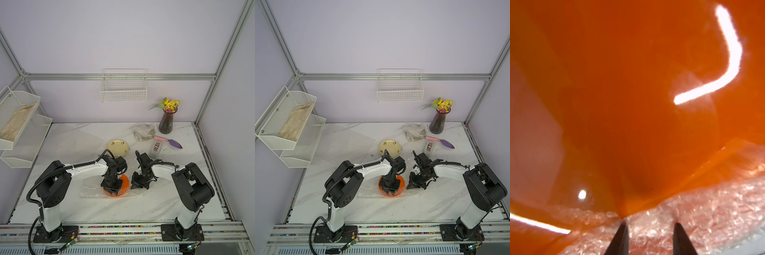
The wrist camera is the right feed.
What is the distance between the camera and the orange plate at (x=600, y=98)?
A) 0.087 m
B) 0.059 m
B
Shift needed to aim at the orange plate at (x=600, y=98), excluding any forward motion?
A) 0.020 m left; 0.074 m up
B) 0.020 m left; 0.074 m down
A
